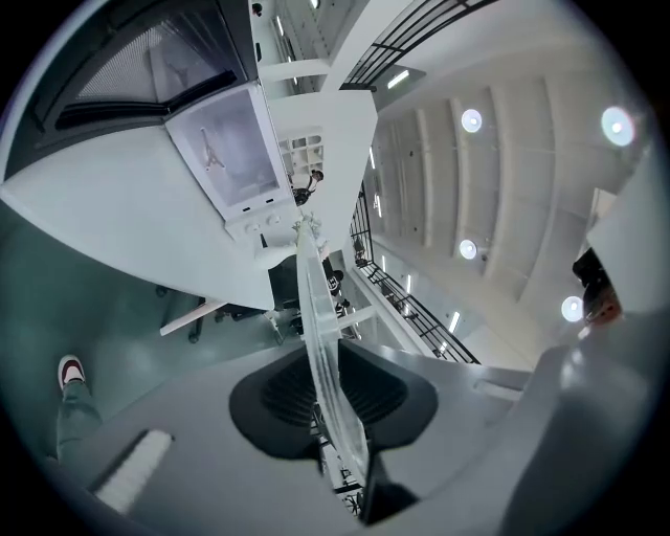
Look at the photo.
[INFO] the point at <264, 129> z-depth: 30 centimetres
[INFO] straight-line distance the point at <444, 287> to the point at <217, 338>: 604 centimetres
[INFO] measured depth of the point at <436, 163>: 426 centimetres
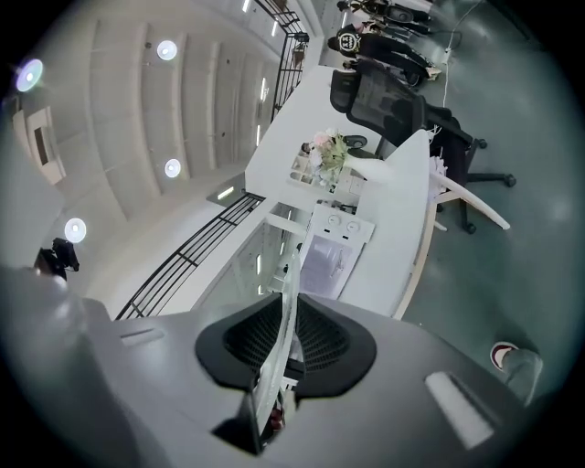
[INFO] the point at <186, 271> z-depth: 264 centimetres
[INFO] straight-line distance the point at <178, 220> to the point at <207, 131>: 374 centimetres
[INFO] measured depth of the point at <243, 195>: 502 centimetres
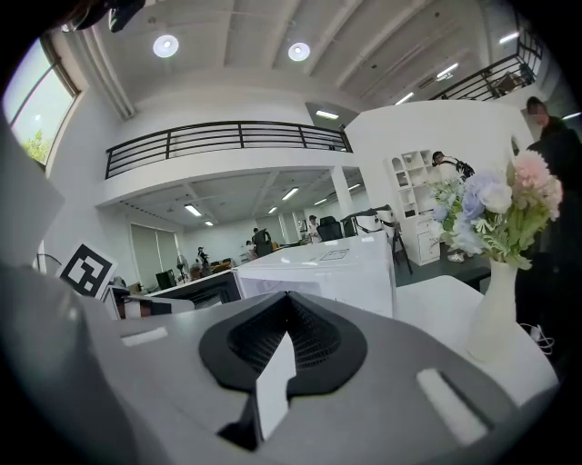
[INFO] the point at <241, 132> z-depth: 265 centimetres
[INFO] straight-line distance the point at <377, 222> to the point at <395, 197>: 58 centimetres
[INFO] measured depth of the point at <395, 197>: 215 centimetres
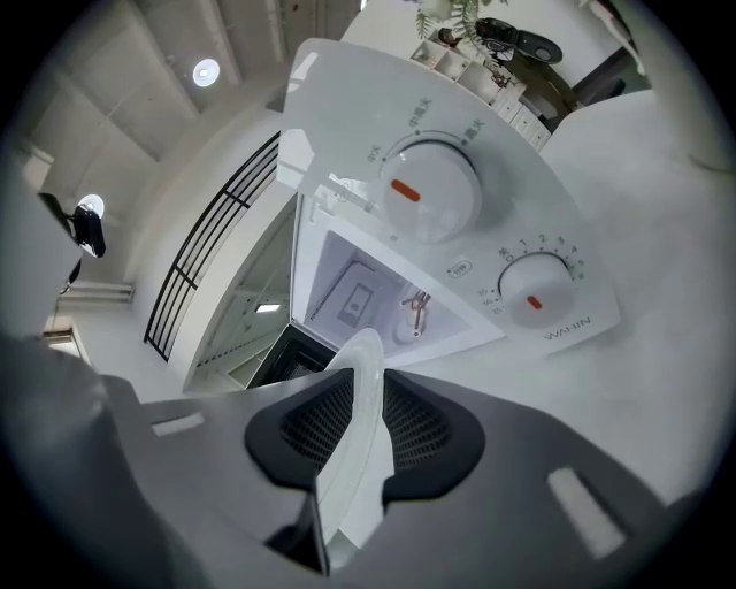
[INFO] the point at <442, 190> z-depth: 5 centimetres
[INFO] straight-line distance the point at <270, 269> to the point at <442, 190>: 397 centimetres
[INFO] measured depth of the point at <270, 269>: 339 centimetres
